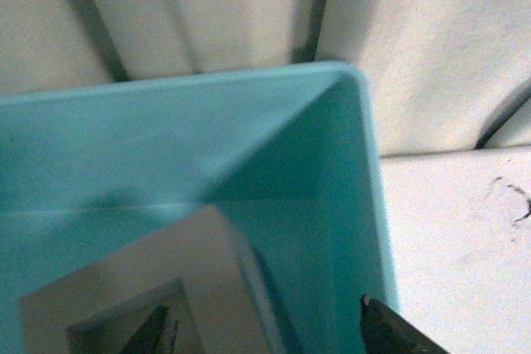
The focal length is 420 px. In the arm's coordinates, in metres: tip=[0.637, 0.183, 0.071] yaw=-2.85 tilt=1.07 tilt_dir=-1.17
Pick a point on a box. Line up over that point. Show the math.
Box: pixel (38, 204)
Where the gripper would land: (263, 352)
Offset right in the picture: about -0.143 m
Offset up in the picture: about 0.109 m
Picture right, in the arm's axes = (cos(yaw), sin(yaw)) = (cos(-2.85), sin(-2.85)) = (-0.958, -0.287)
Picture up, in the arm's axes = (-sin(yaw), cos(yaw)) = (0.287, -0.958)
Move = offset right * picture right + offset up * picture up = -0.143 * (-0.958, -0.287) + 0.109 * (0.287, -0.958) = (0.168, -0.063) m
Target = tip + move = (0.637, 0.183) + (0.168, -0.063) = (0.805, 0.120) m
Length of the move = sqrt(0.168^2 + (-0.063)^2) = 0.179 m
Lined up to begin with (within 0.02 m)? 0.179 >= 0.02, so no
